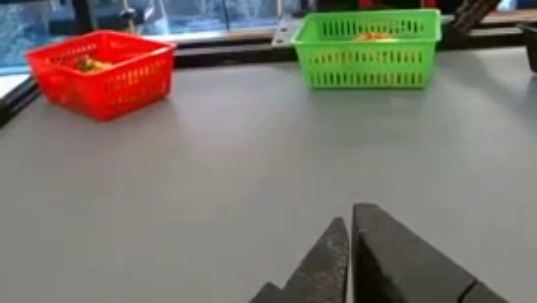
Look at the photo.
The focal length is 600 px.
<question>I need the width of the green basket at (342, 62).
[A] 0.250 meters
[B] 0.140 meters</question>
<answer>B</answer>
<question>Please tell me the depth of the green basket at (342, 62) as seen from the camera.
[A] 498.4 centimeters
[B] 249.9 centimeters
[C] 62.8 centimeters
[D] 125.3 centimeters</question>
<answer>C</answer>
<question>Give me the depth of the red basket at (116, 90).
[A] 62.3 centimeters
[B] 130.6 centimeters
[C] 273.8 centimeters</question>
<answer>A</answer>
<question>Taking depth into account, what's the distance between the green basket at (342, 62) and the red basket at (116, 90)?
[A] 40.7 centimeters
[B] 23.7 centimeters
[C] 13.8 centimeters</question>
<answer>B</answer>
